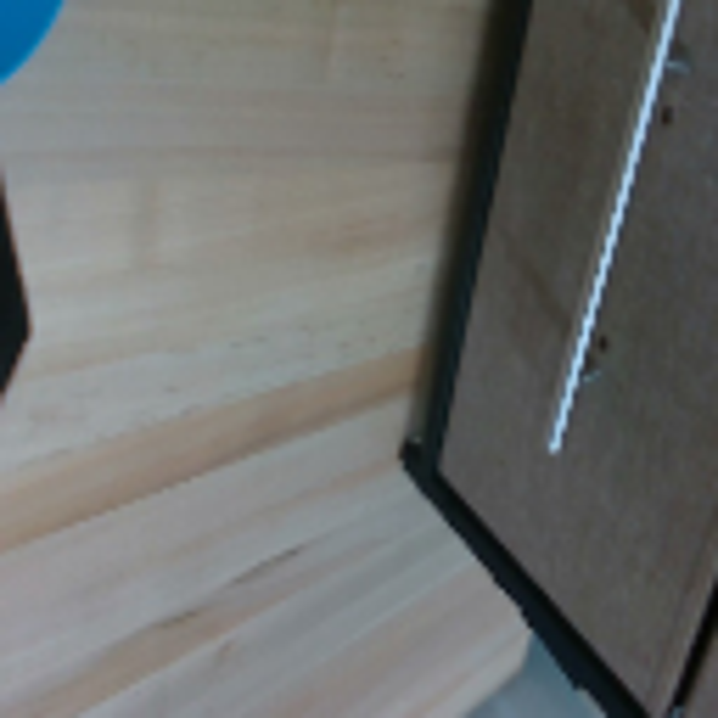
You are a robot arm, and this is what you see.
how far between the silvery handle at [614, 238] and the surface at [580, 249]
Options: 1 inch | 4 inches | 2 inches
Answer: 1 inch
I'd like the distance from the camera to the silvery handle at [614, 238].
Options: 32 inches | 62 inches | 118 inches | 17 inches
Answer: 17 inches
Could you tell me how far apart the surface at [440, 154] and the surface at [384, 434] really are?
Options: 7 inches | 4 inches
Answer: 7 inches
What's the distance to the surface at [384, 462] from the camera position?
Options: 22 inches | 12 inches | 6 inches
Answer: 22 inches
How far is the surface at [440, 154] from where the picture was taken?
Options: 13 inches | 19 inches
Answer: 19 inches
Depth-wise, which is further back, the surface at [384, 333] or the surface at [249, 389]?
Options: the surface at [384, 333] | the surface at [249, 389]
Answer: the surface at [384, 333]
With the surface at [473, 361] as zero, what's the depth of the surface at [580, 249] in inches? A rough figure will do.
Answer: -3 inches.
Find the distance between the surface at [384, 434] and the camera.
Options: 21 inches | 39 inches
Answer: 21 inches
